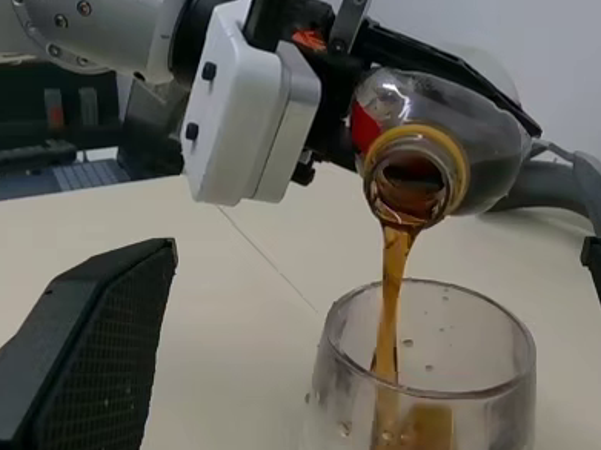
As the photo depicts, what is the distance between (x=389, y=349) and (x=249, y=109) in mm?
121

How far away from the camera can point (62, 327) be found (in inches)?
2.70

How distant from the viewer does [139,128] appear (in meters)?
0.901

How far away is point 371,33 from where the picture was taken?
0.208 meters

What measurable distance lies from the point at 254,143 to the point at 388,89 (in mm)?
43

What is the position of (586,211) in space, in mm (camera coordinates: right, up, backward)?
(269, 13, -560)

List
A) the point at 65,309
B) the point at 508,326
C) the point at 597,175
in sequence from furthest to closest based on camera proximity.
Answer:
the point at 597,175 > the point at 508,326 > the point at 65,309

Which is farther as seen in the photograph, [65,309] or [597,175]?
[597,175]

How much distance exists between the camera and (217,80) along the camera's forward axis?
0.573ft

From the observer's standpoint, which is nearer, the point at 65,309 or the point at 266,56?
the point at 65,309

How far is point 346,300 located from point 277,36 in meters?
0.115

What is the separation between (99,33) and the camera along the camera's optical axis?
223 millimetres

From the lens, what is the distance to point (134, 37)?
220 millimetres

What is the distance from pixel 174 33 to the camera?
0.728ft

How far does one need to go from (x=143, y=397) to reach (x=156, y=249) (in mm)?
21

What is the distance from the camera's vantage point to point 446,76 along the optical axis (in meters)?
0.210

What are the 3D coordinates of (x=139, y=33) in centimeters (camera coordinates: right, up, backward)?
(-5.8, 7.0, -21.9)

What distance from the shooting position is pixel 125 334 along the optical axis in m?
0.077

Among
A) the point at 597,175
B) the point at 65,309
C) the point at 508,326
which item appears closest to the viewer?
the point at 65,309

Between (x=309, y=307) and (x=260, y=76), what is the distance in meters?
0.323

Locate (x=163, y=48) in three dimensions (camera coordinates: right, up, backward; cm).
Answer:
(-5.0, 6.5, -22.3)
